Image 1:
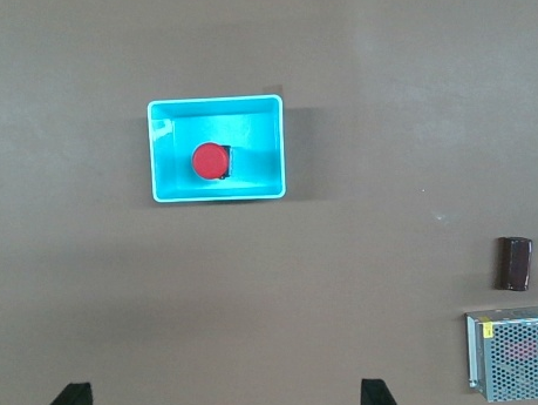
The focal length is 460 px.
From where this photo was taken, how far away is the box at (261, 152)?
21.9 inches.

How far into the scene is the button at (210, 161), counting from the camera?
18.9 inches.

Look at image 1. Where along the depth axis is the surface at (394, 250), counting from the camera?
22.1 inches.

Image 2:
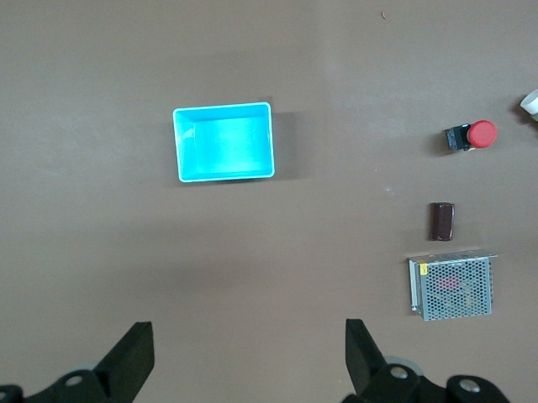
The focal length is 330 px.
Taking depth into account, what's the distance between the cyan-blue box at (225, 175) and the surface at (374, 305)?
13.6 inches.

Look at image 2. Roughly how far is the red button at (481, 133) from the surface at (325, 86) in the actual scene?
9.5 inches.

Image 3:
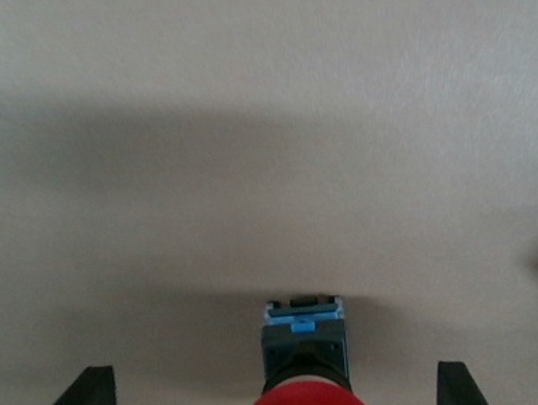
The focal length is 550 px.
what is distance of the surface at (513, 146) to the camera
8.2 inches.

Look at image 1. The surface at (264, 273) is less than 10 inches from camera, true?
No.

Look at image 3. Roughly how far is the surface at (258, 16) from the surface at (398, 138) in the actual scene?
2.8 inches.

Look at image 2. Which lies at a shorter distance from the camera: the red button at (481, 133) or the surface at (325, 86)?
The red button at (481, 133).

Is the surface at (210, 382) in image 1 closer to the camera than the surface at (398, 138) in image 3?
No.

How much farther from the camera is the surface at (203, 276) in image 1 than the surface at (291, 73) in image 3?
14.3 inches.

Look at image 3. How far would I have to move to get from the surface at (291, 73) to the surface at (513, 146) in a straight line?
3.7 inches.

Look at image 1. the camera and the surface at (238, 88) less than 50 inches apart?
Yes.

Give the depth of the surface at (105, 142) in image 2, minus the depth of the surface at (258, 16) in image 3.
13.9 inches.

